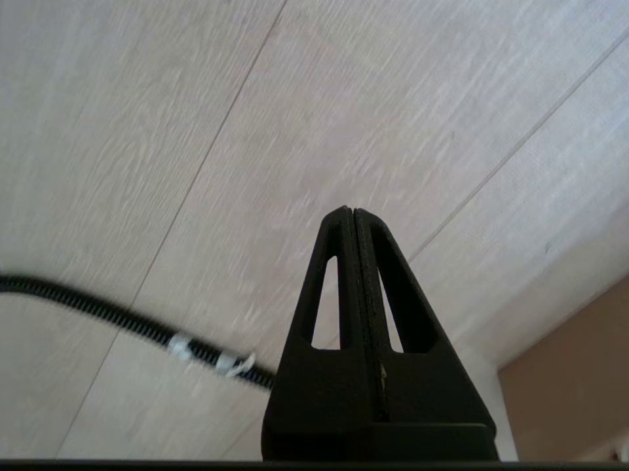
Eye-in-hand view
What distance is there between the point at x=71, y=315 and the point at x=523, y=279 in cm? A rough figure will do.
50
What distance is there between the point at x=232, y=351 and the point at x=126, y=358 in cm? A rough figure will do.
15
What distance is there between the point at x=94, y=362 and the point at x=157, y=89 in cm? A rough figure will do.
37
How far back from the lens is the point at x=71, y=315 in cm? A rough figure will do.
51
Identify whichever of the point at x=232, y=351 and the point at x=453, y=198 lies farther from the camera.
point at x=232, y=351
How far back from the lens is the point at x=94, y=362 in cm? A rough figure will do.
54
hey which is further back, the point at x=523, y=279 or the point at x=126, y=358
point at x=126, y=358
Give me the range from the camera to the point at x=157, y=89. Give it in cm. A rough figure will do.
36
